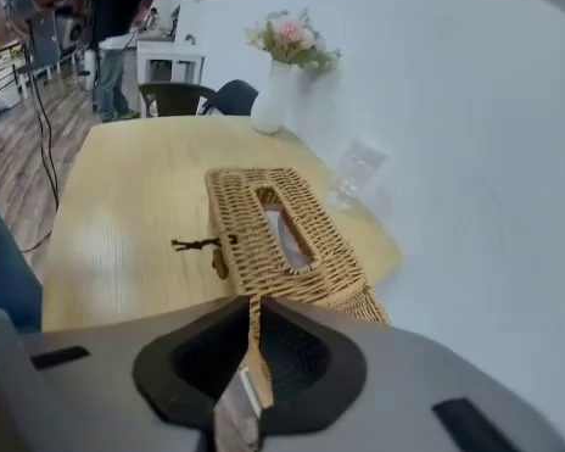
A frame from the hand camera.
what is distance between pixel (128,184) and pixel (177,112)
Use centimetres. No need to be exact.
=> 105cm
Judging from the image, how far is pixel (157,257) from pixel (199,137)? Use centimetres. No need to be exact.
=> 33cm
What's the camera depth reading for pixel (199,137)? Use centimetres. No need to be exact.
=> 40cm
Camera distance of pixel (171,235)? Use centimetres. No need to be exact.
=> 24cm
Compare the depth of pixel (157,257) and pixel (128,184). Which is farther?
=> pixel (128,184)
